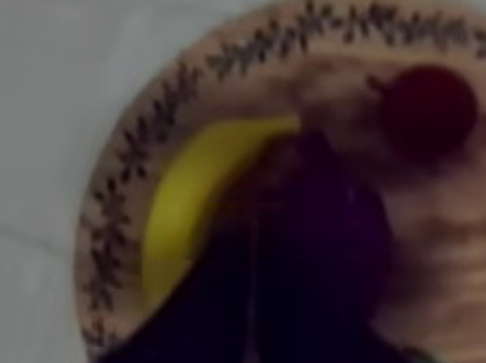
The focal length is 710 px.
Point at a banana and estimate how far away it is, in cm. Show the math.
Location: (223, 148)
Edge pixels: (166, 169), (216, 208)
Apparent size = √((216 - 166)² + (208 - 169)²) = 63 px
Actual size ≈ 3.2 cm
Depth = focal length · actual size / apparent size = 710 · 3.2 / 63 = 36.1 cm
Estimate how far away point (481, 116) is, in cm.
36.0
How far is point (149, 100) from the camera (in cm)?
39.0
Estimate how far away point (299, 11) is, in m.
0.388
